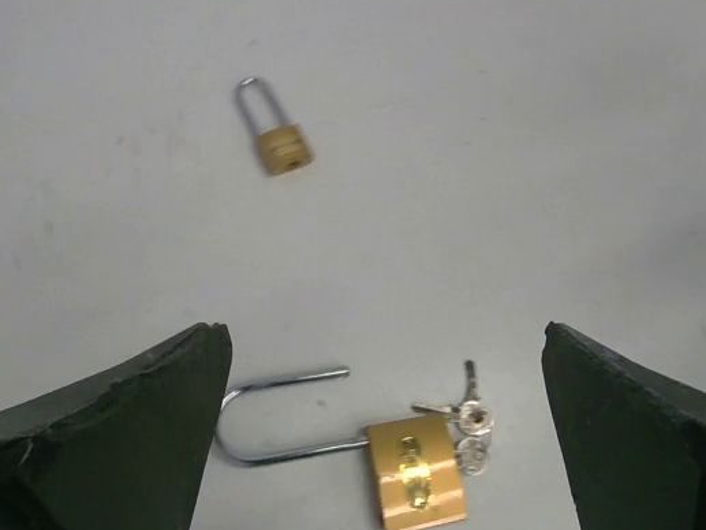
So how far away from us is the spot at <82, 415> in this picture?
1) 8.5 centimetres
2) 4.1 centimetres
1
So how far away from us is the spot at <514, 85> in this picture?
1) 41.1 centimetres
2) 58.5 centimetres
1
what is distance of the spot at <402, 473> to the camera
1) 127.2 centimetres
2) 27.4 centimetres
3) 59.1 centimetres
2
Estimate the distance between the camera and the spot at <305, 452>.
1) 40.6 centimetres
2) 20.2 centimetres
3) 28.7 centimetres
4) 14.3 centimetres
3
what is distance of the spot at <374, 482> to the camera
1) 49.1 centimetres
2) 145.9 centimetres
3) 84.7 centimetres
4) 28.5 centimetres
4
What's the camera's distance to the spot at <422, 492>?
1) 49.3 centimetres
2) 8.3 centimetres
3) 15.1 centimetres
4) 27.2 centimetres
4
